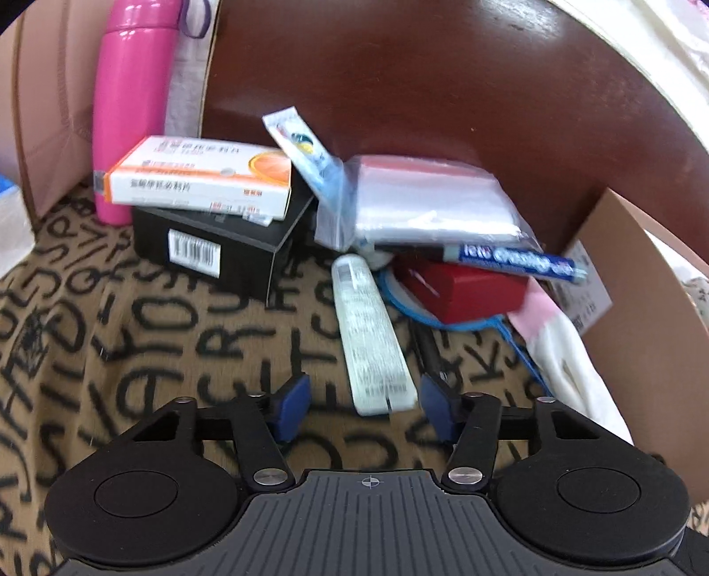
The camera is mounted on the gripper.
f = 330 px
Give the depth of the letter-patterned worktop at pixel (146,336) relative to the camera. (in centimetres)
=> 15.0
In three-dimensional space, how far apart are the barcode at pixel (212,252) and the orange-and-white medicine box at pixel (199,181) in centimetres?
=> 4.1
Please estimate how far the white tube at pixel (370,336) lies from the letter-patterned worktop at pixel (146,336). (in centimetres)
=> 12.7
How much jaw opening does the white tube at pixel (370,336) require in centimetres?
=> 3.3
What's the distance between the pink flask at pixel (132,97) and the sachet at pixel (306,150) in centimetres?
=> 14.0
